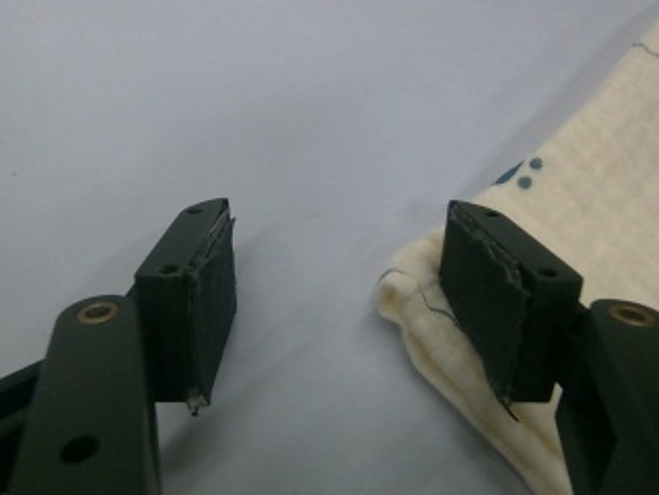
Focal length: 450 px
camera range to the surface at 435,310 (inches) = 3.7
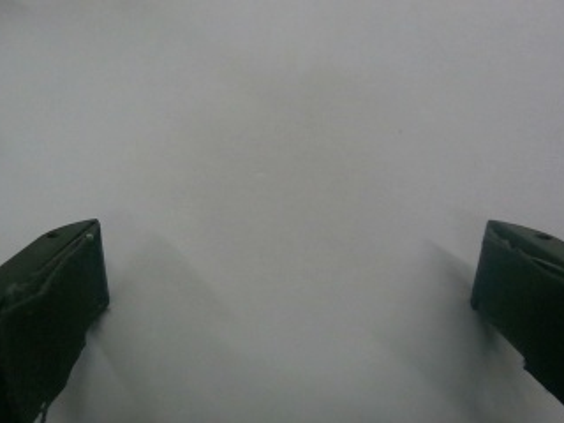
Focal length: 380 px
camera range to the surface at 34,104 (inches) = 4.9
